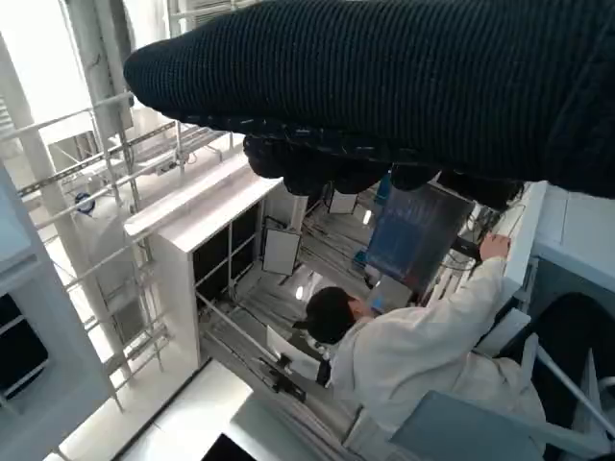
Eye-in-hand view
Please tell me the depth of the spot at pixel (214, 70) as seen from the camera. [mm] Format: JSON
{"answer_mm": 73}
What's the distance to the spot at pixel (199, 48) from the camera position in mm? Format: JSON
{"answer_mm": 74}
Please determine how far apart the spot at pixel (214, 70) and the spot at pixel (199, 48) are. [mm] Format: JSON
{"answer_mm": 6}
